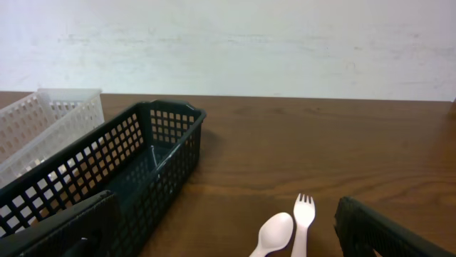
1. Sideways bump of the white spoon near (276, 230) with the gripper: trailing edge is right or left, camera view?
left
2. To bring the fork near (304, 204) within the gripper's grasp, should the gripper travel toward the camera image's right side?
yes
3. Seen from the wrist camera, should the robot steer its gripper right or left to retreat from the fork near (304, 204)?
left
